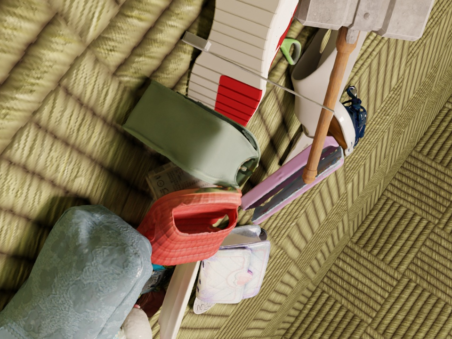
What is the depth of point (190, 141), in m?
0.43
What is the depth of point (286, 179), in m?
0.77
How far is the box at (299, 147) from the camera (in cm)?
91.5
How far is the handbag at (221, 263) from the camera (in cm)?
83.3
